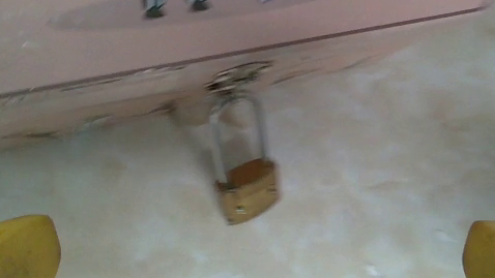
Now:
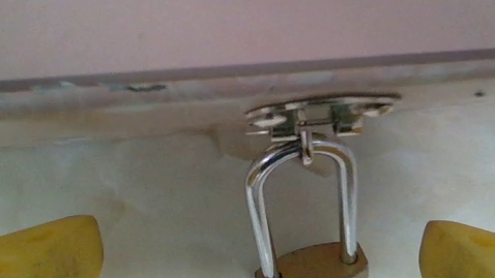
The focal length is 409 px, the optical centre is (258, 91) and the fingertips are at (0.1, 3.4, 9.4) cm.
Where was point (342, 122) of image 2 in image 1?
[251, 77]
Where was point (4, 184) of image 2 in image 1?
[39, 166]
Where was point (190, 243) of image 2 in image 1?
[168, 182]
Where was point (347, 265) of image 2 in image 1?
[265, 167]
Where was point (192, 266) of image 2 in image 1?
[170, 196]
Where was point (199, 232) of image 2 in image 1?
[173, 174]
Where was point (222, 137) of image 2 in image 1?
[180, 113]
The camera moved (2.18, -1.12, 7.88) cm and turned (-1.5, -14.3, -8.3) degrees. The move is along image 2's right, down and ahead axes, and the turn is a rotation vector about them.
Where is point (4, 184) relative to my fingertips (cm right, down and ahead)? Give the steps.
Same point in image 1: (39, 166)
Lens distortion: small
With the camera's turn undone = (39, 166) rotated by (1.5, 14.3, 8.3) degrees = (151, 126)
Disparity in x = 151 − 4 = 147 px
Pixels from centre = 151 − 258 = -107 px
Depth = (focal length × move right − pixels from centre × move ahead) / disparity = (409 × 2.18 − (-107) × 7.88) / 147 = (891.62 − (-843.16)) / 147 = 1734.78 / 147 = 11.8 cm
Right of the camera = (x − centre x) × depth / focal length = (4 − 258) × 11.8 / 409 = -7.3 cm
Down from the camera = (y − centre y) × depth / focal length = (184 − 91) × 11.8 / 409 = 2.7 cm
From the fingertips = (right, down, depth) − fingertips = (-7.3, 2.7, 11.8) − (0.1, 3.4, 9.4) = (-7.4, -0.7, 2.4) cm
Between the fingers? no
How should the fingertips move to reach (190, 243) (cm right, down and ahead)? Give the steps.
Same point in image 1: (168, 182)
Lens distortion: small
With the camera's turn undone = (168, 182) rotated by (1.5, 14.3, 8.3) degrees = (260, 162)
Disparity in y = 162 − 243 = -81 px
Pixels from centre = 162 − 91 = 71 px
Depth = (focal length × move down − pixels from centre × move ahead) / disparity = (409 × (-1.12) − 71 × 7.88) / (-81) = (-458.08 − 559.48) / (-81) = -1017.56 / (-81) = 12.6 cm
Right of the camera = (x − centre x) × depth / focal length = (190 − 258) × 12.6 / 409 = -2.1 cm
Down from the camera = (y − centre y) × depth / focal length = (243 − 91) × 12.6 / 409 = 4.7 cm
From the fingertips = (right, down, depth) − fingertips = (-2.1, 4.7, 12.6) − (0.1, 3.4, 9.4) = (-2.2, 1.3, 3.2) cm
Between the fingers? no
